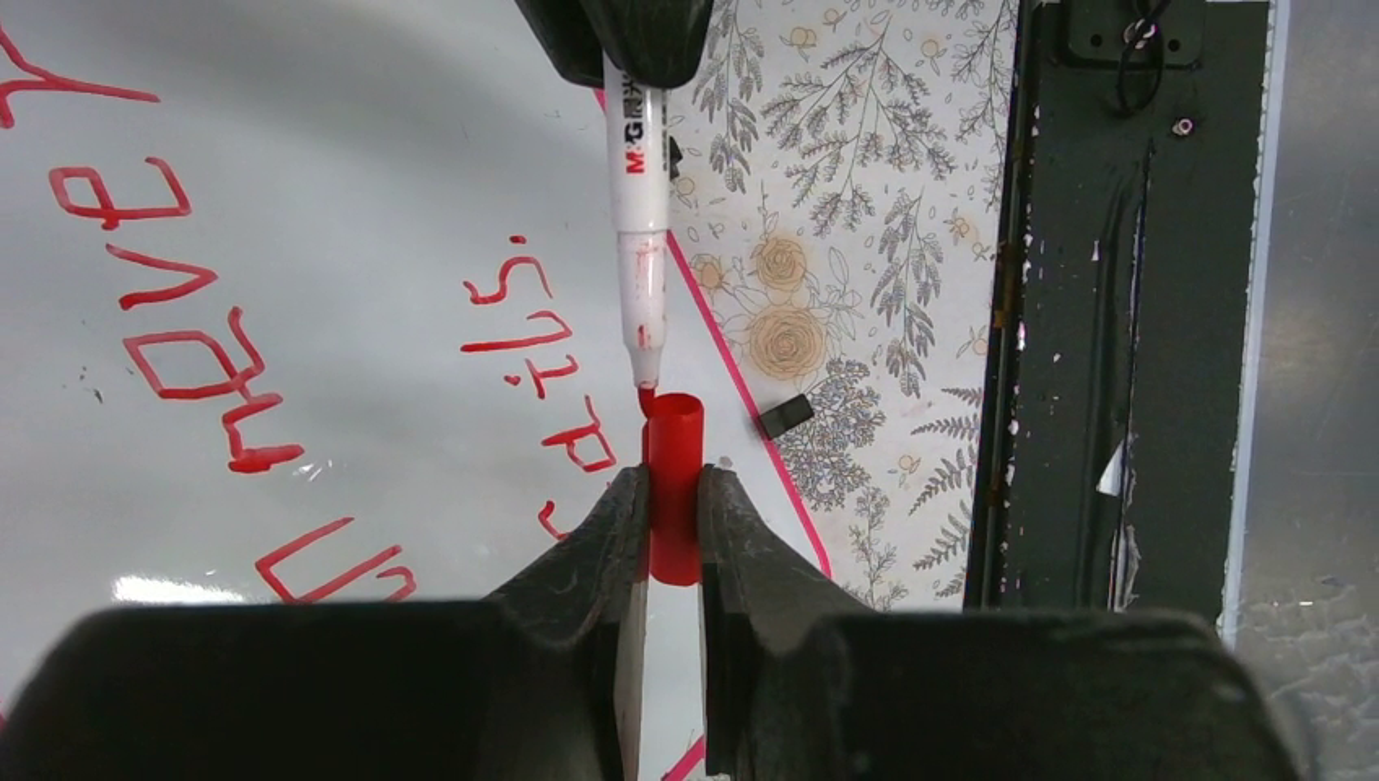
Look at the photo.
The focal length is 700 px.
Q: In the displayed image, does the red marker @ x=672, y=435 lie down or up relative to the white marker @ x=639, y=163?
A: down
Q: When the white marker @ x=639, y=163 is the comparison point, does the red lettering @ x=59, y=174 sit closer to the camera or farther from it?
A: farther
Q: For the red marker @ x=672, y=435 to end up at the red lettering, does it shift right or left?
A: left
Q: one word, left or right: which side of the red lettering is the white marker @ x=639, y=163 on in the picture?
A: right
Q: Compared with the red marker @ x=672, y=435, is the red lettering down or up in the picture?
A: up
